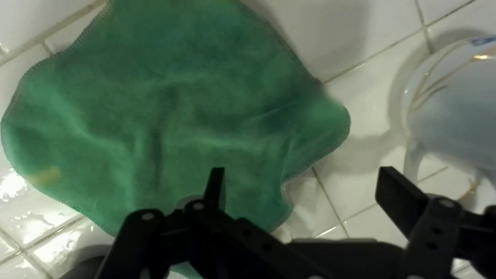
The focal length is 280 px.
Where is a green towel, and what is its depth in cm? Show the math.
Location: (178, 94)
Edges: (71, 46), (291, 207)
Span in pixels = sqrt((291 - 71)^2 + (207 - 46)^2) = 273 px
Physical span ≈ 18.3 cm
Distance from the camera = focal length * physical span / span in pixels = 280 * 18.3 / 273 = 18.8 cm
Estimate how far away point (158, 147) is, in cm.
20.3
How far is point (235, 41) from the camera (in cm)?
18.8
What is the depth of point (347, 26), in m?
0.197
